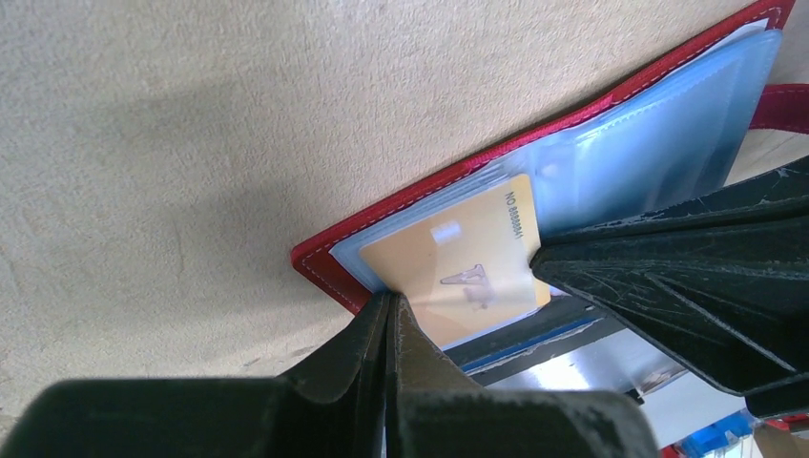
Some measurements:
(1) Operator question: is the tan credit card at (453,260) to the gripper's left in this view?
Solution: No
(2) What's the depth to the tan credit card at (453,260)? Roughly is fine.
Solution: ~6 inches
